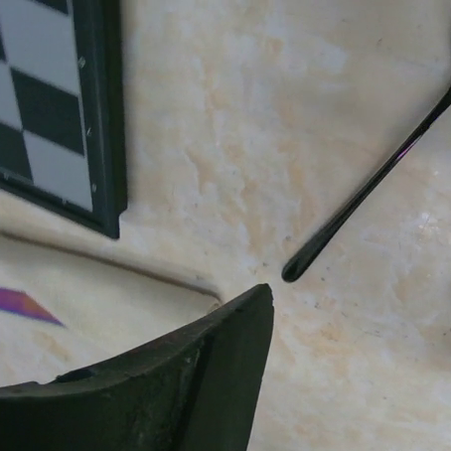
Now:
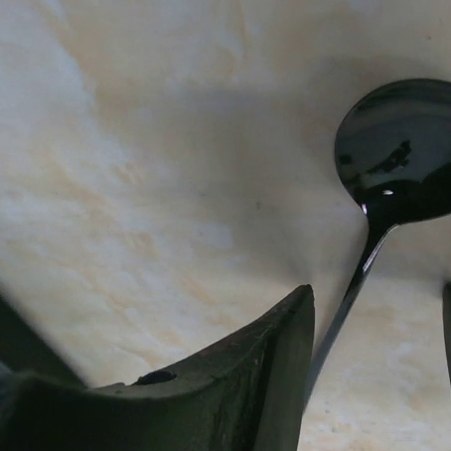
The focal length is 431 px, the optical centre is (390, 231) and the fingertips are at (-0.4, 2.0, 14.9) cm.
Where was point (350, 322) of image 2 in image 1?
[390, 176]
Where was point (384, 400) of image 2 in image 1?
[378, 279]
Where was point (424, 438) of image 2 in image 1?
[391, 336]
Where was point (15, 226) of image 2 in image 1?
[182, 1]
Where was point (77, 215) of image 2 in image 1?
[238, 6]
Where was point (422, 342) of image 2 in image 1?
[439, 217]
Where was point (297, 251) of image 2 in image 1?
[383, 95]
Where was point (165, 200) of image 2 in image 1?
[313, 14]
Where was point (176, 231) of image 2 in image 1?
[304, 46]
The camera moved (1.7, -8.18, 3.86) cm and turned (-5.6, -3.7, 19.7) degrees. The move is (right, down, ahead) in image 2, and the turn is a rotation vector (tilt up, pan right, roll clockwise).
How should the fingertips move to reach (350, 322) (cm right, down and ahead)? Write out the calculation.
Match in image 1: (390, 176)
Lens distortion: small
With the camera's turn undone = (390, 176) rotated by (5.6, 3.7, -19.7) degrees = (391, 132)
Disparity in y = 132 - 322 = -190 px
Pixels from centre = 132 - 231 = -99 px
Depth = (focal length · move down - pixels from centre · move ahead) / disparity = (431 · (-8.18) - (-99) · 3.86) / (-190) = (-3525.58 - (-382.14)) / (-190) = -3143.44 / (-190) = 16.5 cm
Right of the camera = (x - centre x) · depth / focal length = (350 - 390) · 16.5 / 431 = -1.5 cm
Down from the camera = (y - centre y) · depth / focal length = (322 - 231) · 16.5 / 431 = 3.5 cm
From the fingertips = (right, down, depth) - fingertips = (-1.5, 3.5, 16.5) - (-0.4, 2.0, 14.9) = (-1.1, 1.5, 1.6) cm
Between the fingers? no
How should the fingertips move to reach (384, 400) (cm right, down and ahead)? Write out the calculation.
Match in image 1: (378, 279)
Lens distortion: small
With the camera's turn undone = (378, 279) rotated by (5.6, 3.7, -19.7) degrees = (415, 234)
Disparity in y = 234 - 400 = -166 px
Pixels from centre = 234 - 231 = 3 px
Depth = (focal length · move down - pixels from centre · move ahead) / disparity = (431 · (-8.18) - 3 · 3.86) / (-166) = (-3525.58 - 11.58) / (-166) = -3537.16 / (-166) = 21.3 cm
Right of the camera = (x - centre x) · depth / focal length = (384 - 390) · 21.3 / 431 = -0.3 cm
Down from the camera = (y - centre y) · depth / focal length = (400 - 231) · 21.3 / 431 = 8.4 cm
From the fingertips = (right, down, depth) - fingertips = (-0.3, 8.4, 21.3) - (-0.4, 2.0, 14.9) = (0.1, 6.4, 6.4) cm
Between the fingers? no
